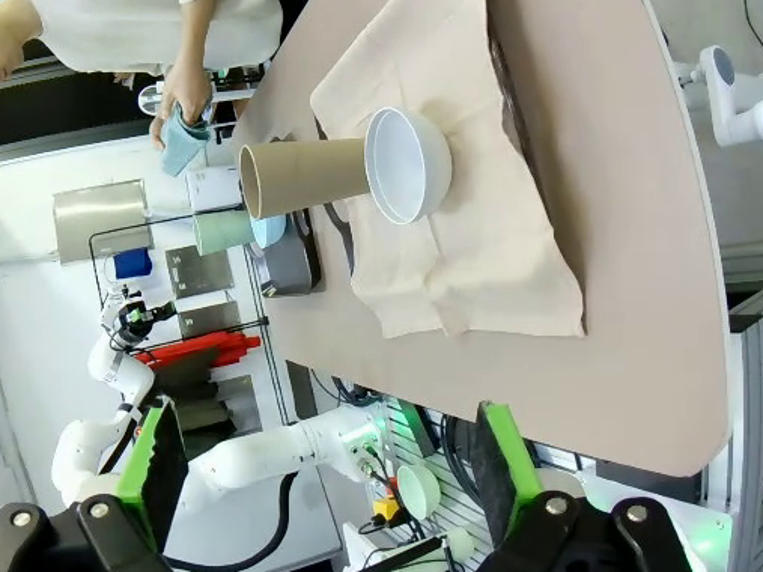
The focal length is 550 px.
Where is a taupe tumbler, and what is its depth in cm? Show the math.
Pixel: (288, 176)
Edge pixels: (300, 142), (307, 207)
Apparent size = sqrt((307 - 300)**2 + (207 - 142)**2) = 65 px
True size ~ 7.1 cm
Distance = focal length * true size / apparent size = 550 * 7.1 / 65 = 60.1 cm
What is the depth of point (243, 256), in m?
4.789
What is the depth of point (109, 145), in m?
4.384
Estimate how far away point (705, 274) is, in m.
0.281
